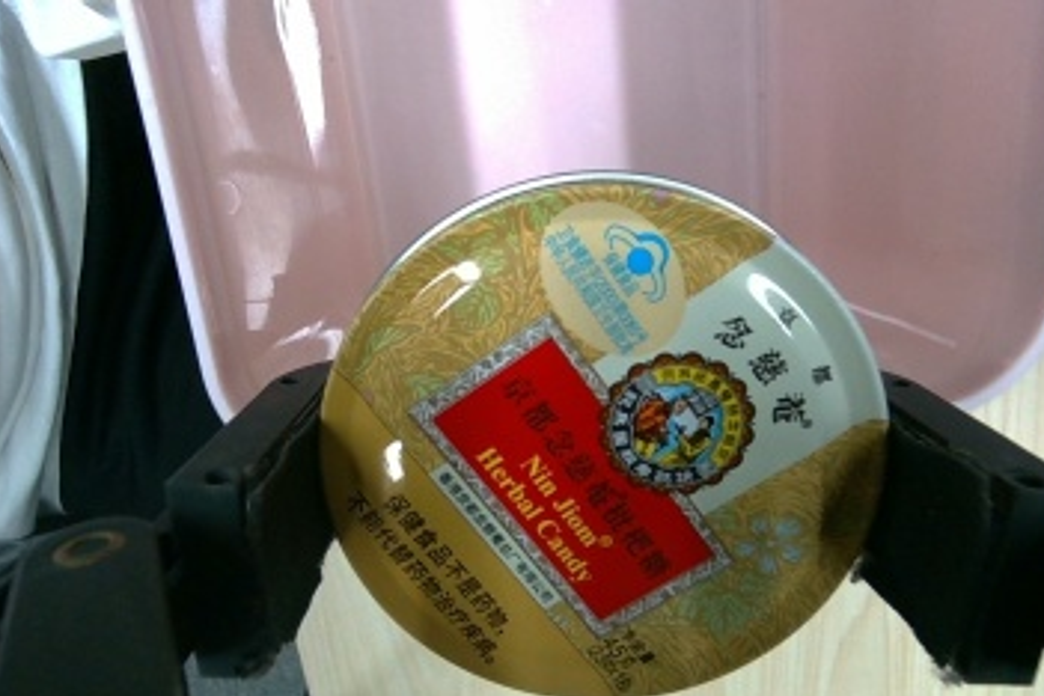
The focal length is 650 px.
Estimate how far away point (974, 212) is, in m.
0.132
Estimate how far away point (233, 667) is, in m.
0.064
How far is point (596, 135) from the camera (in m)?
0.227
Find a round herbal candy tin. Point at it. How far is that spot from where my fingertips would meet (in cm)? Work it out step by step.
Where the fingertips would meet: pixel (576, 405), depth ≈ 11.2 cm
Round herbal candy tin: pixel (602, 417), depth ≈ 6.9 cm
Forward = object depth - fingertip depth = 6.9 - 11.2 = -4.3 cm
Right of the fingertips ≈ -0.1 cm
Down from the fingertips ≈ -0.2 cm
Straight-line distance = √(forward² + right² + down²) = √((-4.3)² + (-0.1)² + (-0.2)²) = 4.3 cm
